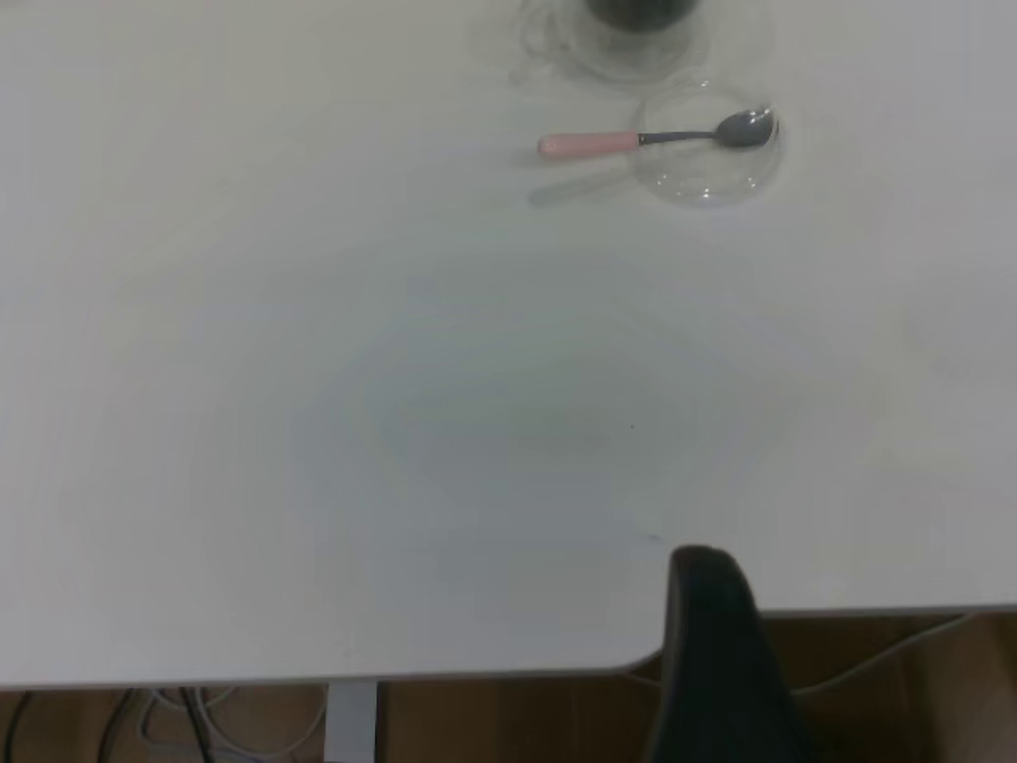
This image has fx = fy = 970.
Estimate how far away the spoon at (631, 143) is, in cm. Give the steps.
True span ~ 13.2 cm
Edge pixels: (546, 155), (774, 125)
Span in pixels = sqrt((774 - 546)**2 + (155 - 125)**2) = 230 px
Depth = focal length * true span / span in pixels = 970 * 13.2 / 230 = 55.7 cm
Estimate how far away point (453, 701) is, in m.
1.232
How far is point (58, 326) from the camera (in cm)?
53.4
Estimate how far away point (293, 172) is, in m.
0.570
